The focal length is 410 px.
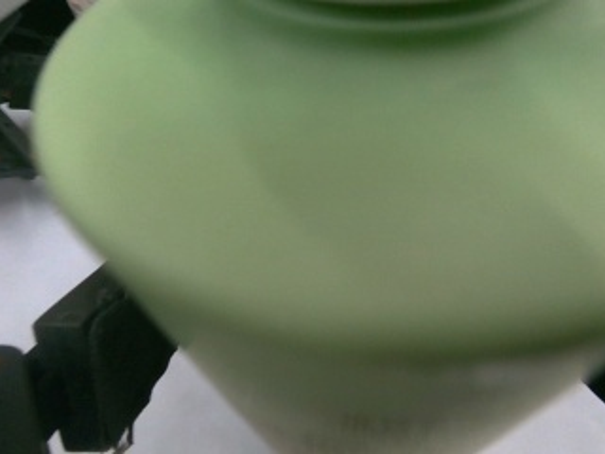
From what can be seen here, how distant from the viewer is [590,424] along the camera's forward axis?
6.86 inches

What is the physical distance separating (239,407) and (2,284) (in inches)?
6.76

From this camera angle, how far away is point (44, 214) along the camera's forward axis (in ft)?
0.938

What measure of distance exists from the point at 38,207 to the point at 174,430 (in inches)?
7.50

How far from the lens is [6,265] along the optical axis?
0.262 metres

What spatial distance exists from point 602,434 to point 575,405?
0.014 meters

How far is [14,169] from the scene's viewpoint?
0.250 m

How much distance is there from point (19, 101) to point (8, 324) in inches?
6.02

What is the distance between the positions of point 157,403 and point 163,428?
0.040 ft

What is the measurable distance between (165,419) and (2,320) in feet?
0.388

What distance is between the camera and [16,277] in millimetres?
256

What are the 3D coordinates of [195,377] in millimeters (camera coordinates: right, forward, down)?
(-53, 207, 75)

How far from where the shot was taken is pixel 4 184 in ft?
1.010

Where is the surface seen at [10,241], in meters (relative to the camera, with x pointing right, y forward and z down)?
(-0.189, 0.274, 0.009)

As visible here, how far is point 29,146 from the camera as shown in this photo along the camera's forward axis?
257mm

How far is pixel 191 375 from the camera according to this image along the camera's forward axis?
0.208 m

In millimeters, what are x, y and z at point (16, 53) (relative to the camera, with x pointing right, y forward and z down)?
(-183, 270, -111)

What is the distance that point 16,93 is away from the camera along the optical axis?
282 millimetres
